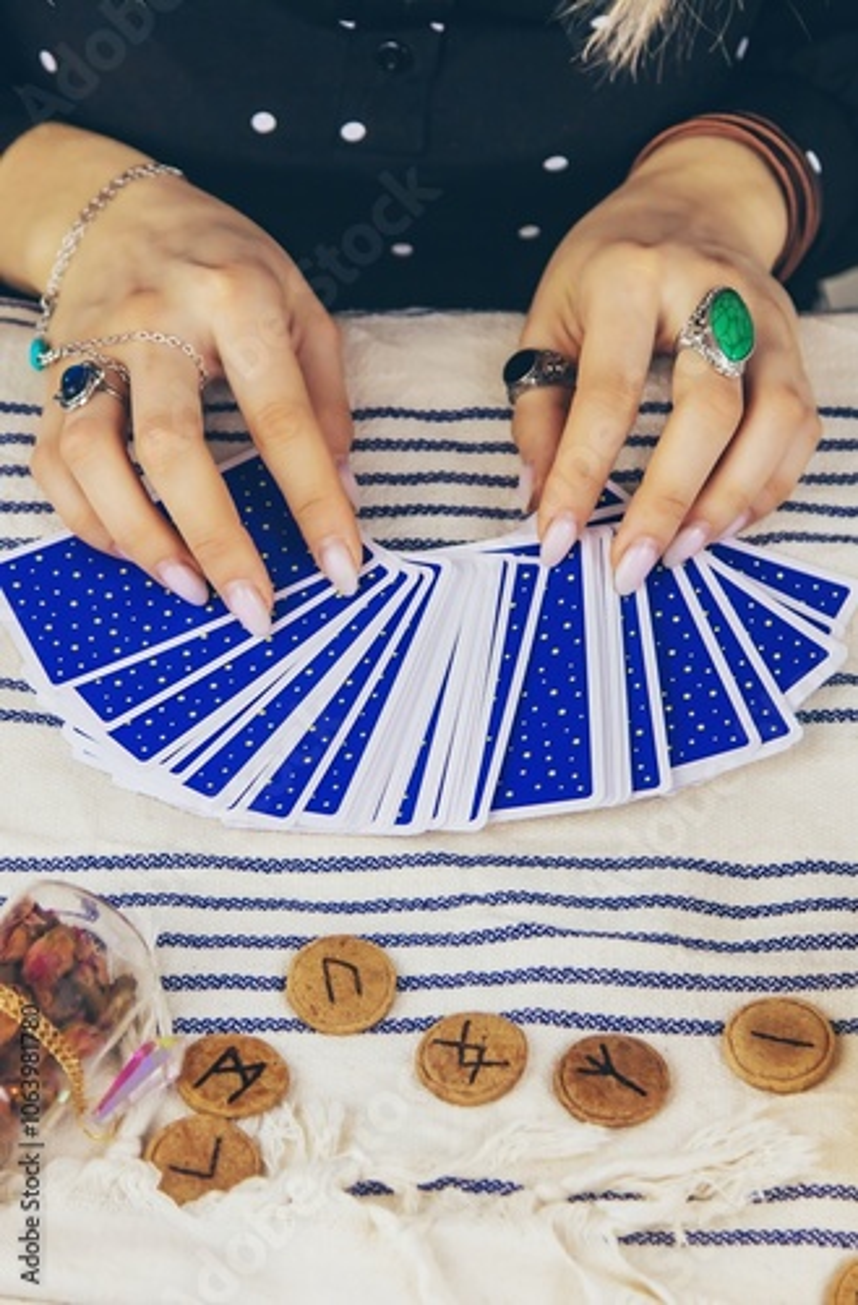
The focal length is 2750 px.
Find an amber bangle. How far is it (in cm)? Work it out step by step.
Location: (781, 168)
Edge pixels: (702, 116), (817, 228)
Span in pixels = sqrt((817 - 702)^2 + (228 - 116)^2) = 161 px
True span ≈ 5.6 cm
Depth = focal length * true span / span in pixels = 2750 * 5.6 / 161 = 95.7 cm
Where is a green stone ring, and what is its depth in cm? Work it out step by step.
Location: (721, 330)
Edge pixels: (715, 288), (726, 374)
Span in pixels = sqrt((726 - 715)^2 + (374 - 288)^2) = 87 px
True span ≈ 2.7 cm
Depth = focal length * true span / span in pixels = 2750 * 2.7 / 87 = 85.3 cm
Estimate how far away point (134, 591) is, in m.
0.855
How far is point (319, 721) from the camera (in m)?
0.822
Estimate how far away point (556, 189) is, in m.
0.983
